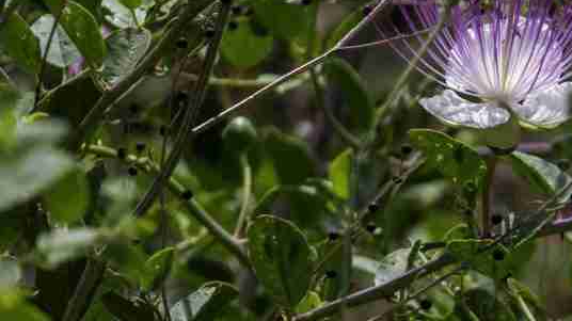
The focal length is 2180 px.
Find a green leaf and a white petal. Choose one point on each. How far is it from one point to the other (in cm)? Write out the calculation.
Green leaf: pixel (281, 258), depth ~ 49.4 cm
White petal: pixel (563, 105), depth ~ 51.0 cm
Gap in the image plane ~ 7.4 cm
Depth gap = 51.0 - 49.4 = 1.6 cm
Total distance = sqrt(gap in the image plane**2 + depth gap**2) = sqrt(7.4**2 + 1.6**2) = 7.6 cm
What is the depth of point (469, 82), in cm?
52.9
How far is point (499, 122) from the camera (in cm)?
51.1
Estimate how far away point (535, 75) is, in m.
0.52
